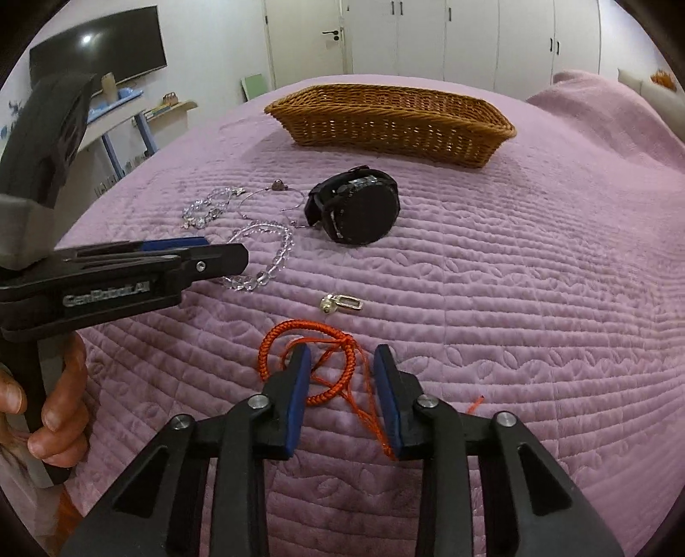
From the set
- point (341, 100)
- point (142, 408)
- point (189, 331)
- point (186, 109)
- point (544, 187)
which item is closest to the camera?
point (142, 408)

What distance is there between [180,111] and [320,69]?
150.4 cm

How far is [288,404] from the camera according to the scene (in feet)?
0.26

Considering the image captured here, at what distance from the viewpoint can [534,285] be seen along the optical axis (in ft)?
0.47

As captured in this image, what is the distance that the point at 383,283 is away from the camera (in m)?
0.15

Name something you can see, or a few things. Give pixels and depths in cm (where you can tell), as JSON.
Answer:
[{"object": "pale desk", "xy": [124, 115]}, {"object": "red cord bracelet", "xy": [349, 360]}, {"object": "bed", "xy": [534, 266], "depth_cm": 15.5}, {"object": "dark curved screen", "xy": [99, 53]}]

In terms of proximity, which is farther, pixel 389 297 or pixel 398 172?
pixel 398 172

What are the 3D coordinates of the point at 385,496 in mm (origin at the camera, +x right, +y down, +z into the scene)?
(17, 84, 79)

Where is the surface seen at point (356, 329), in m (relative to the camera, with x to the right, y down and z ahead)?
(0.007, 0.022, 0.132)

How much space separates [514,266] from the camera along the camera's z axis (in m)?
0.15

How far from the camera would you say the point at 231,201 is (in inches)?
8.71

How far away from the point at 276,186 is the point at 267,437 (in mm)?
218

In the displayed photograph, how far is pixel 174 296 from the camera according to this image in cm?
10.8

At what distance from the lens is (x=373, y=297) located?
14.4cm

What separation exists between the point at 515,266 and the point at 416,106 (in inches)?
12.57

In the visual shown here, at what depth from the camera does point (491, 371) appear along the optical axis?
4.37 inches

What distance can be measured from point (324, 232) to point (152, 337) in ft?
0.45

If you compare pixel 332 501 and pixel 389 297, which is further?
pixel 389 297
